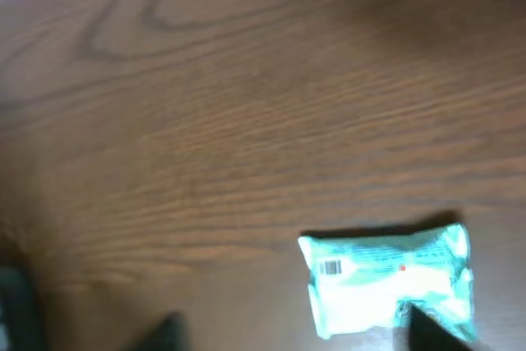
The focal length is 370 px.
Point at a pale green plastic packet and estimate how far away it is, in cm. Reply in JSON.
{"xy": [376, 274], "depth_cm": 29.6}
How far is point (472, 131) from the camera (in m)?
0.28
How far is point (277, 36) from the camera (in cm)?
31.9
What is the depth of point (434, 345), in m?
0.07
